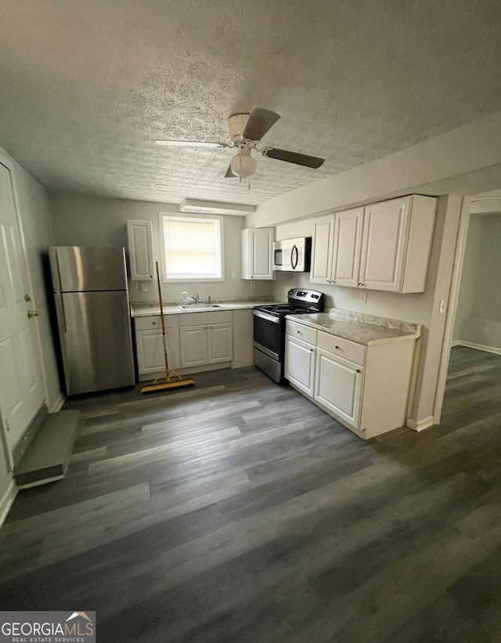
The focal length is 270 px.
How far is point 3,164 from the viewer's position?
2.13m

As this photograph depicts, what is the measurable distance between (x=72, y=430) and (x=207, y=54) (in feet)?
9.35

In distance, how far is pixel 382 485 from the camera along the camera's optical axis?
1947 mm

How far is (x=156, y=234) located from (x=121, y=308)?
1415mm

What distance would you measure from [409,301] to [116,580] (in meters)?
2.89

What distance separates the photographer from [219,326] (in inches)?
157

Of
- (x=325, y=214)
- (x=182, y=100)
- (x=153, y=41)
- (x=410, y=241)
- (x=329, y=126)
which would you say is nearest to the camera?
(x=153, y=41)

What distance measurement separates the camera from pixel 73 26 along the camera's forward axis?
1.05m

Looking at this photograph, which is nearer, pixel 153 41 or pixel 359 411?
pixel 153 41

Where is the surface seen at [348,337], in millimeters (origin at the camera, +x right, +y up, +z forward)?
(884, -141, 2434)

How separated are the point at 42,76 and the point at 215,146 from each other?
0.88 meters

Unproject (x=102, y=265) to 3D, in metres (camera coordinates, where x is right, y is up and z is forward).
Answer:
(-1.69, 0.63, 3.09)

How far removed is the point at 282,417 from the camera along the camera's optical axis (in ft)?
9.19

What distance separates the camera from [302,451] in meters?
2.30

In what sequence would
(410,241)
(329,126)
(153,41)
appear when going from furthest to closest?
(410,241)
(329,126)
(153,41)

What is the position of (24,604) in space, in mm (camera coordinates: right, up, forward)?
(-1045, -1307, 1251)

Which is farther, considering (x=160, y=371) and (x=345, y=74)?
(x=160, y=371)

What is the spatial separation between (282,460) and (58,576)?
1491mm

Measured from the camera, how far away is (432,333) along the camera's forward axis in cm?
242

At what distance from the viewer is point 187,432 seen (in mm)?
2566

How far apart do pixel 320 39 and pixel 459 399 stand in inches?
143

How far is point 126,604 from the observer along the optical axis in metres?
1.26

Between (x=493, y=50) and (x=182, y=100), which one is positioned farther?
(x=182, y=100)
